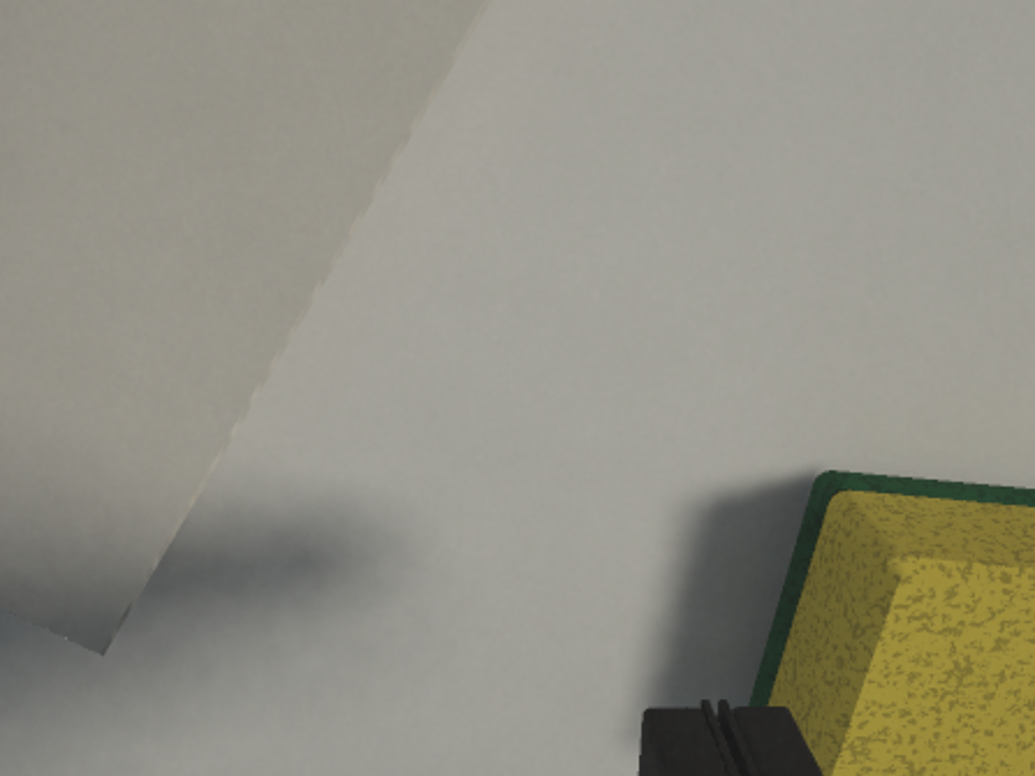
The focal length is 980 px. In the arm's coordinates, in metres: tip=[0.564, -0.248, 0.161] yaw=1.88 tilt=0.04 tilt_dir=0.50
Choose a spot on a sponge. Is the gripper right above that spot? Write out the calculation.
Sponge: pixel (971, 665)
Spot straight below the gripper: (613, 480)
Gap right in the picture ≈ 0.049 m
Gap up in the picture ≈ -0.017 m
Picture right, in the arm's axes = (cos(yaw), sin(yaw)) = (cos(1.88), sin(1.88)) = (-0.304, 0.953)
Picture up, in the arm's axes = (-sin(yaw), cos(yaw)) = (-0.953, -0.304)
Move = gap right · picture right + gap up · picture up = 0.049 · (-0.304, 0.953) + (-0.017) · (-0.953, -0.304) = (0.001, 0.052) m
Target = tip + move = (0.564, -0.248) + (0.001, 0.052) = (0.565, -0.196) m
Distance to move = √(0.001² + 0.052²) = 0.052 m
Lined up (within 0.02 m)? 0.052 ≥ 0.02, so no
